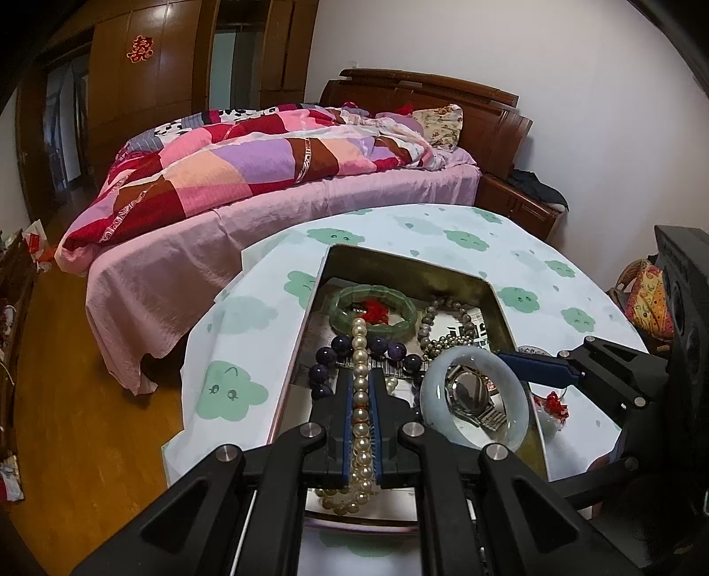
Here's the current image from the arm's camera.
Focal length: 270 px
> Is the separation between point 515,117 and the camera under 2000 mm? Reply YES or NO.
YES.
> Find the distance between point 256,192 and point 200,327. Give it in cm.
59.3 cm.
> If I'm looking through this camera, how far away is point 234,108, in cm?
260.6 cm.
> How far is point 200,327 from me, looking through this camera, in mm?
230 mm.
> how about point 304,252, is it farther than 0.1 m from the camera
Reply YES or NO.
YES.
